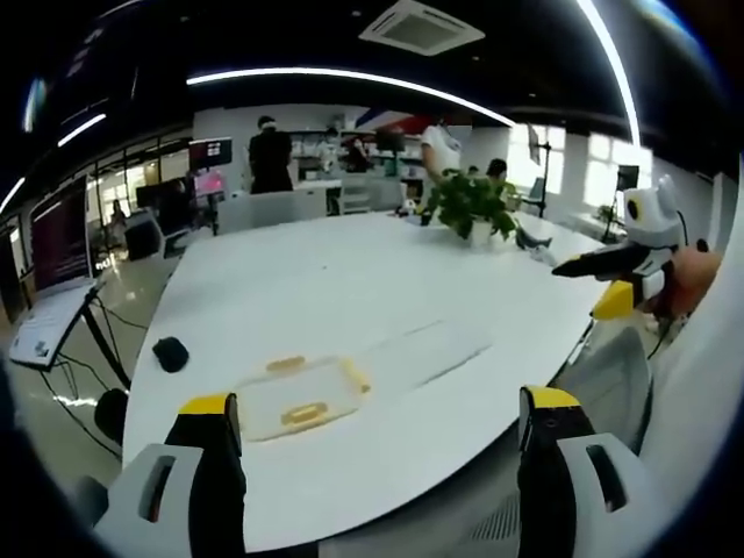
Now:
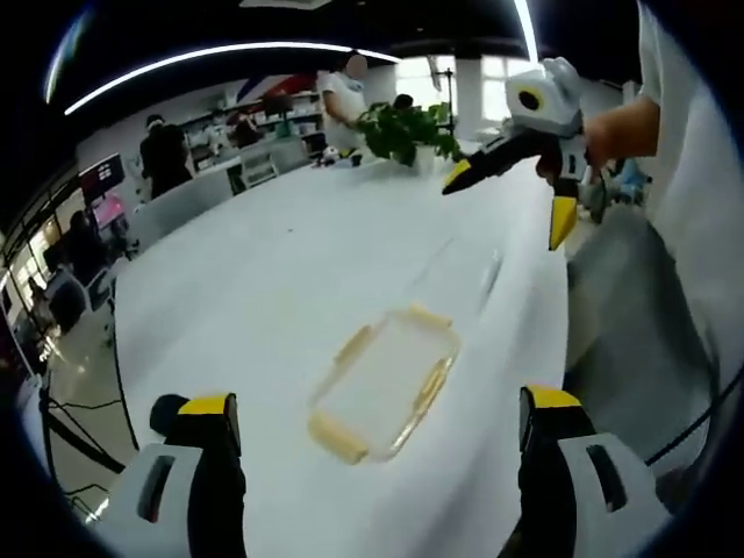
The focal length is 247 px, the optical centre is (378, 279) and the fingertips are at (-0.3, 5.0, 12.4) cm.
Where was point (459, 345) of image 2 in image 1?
[358, 408]
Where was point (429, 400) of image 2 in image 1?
[301, 425]
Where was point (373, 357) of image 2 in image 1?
[296, 381]
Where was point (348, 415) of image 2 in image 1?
[251, 404]
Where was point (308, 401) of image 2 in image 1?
[236, 384]
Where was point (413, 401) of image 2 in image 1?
[282, 416]
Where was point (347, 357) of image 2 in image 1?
[278, 370]
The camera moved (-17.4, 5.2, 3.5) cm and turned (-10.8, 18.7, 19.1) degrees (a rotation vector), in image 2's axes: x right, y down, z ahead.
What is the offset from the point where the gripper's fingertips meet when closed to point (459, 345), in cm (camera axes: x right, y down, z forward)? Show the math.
In image 1: (358, 408)
Lens distortion: small
Without the rotation = (358, 408) rotated by (10.8, -18.7, -19.1) degrees = (314, 372)
Parallax in x = 314 - 459 = -145 px
Pixels from centre = 314 - 378 = -64 px
Depth = (focal length · move right - pixels from centre · move ahead) / parallax = (247 · (-17.4) - (-64) · 3.5) / (-145) = (-4297.8 - (-224)) / (-145) = -4073.8 / (-145) = 28.1 cm
Right of the camera ≈ 9.8 cm
Down from the camera ≈ 8.0 cm
From the fingertips = (right, down, depth) - fingertips = (9.8, 8.0, 28.1) - (-0.3, 5.0, 12.4) = (10.1, 3.0, 15.7) cm
Between the fingers? no
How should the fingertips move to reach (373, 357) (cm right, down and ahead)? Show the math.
In image 1: (296, 381)
Lens distortion: small
Without the rotation = (296, 381) rotated by (10.8, -18.7, -19.1) degrees = (240, 377)
Parallax in x = 240 - 373 = -133 px
Pixels from centre = 240 - 378 = -138 px
Depth = (focal length · move right - pixels from centre · move ahead) / parallax = (247 · (-17.4) - (-138) · 3.5) / (-133) = (-4297.8 - (-483)) / (-133) = -3814.8 / (-133) = 28.7 cm
Right of the camera ≈ -0.6 cm
Down from the camera ≈ 9.3 cm
From the fingertips = (right, down, depth) - fingertips = (-0.6, 9.3, 28.7) - (-0.3, 5.0, 12.4) = (-0.3, 4.3, 16.3) cm
Between the fingers? no
